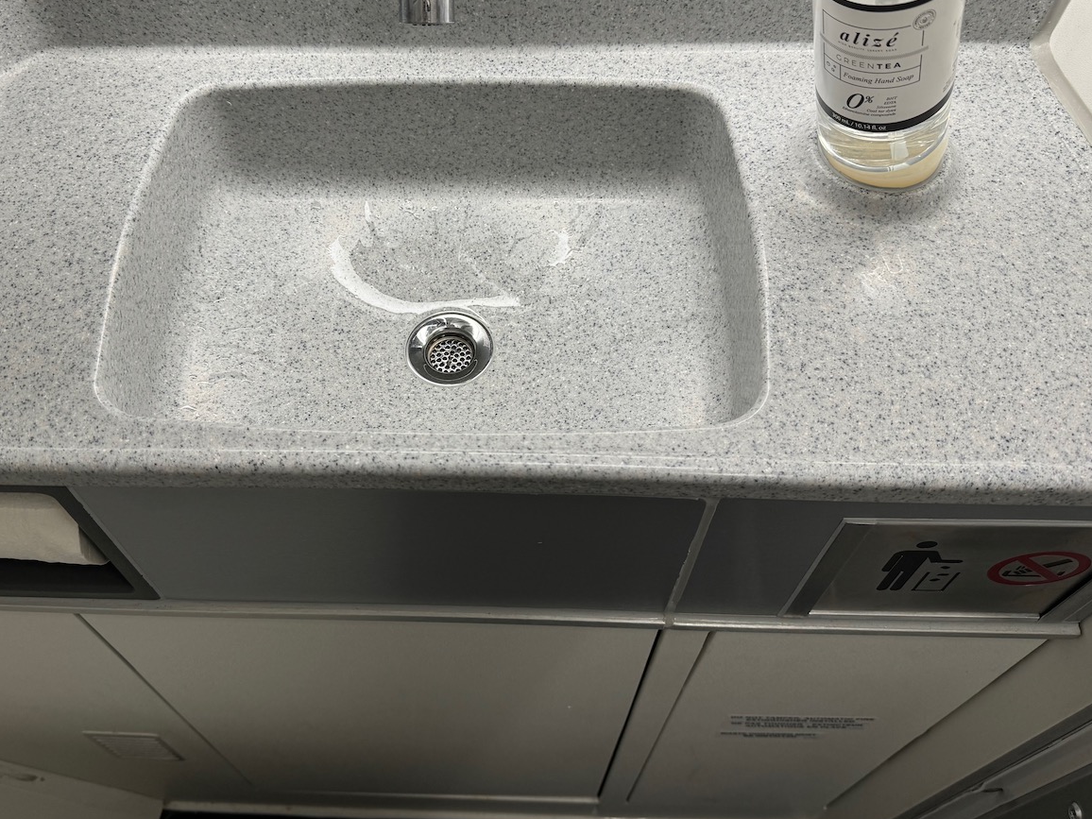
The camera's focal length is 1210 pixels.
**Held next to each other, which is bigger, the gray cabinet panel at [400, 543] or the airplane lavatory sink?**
airplane lavatory sink

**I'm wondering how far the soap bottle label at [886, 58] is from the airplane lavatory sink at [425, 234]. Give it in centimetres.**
27.7

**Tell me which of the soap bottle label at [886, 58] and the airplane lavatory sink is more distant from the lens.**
airplane lavatory sink

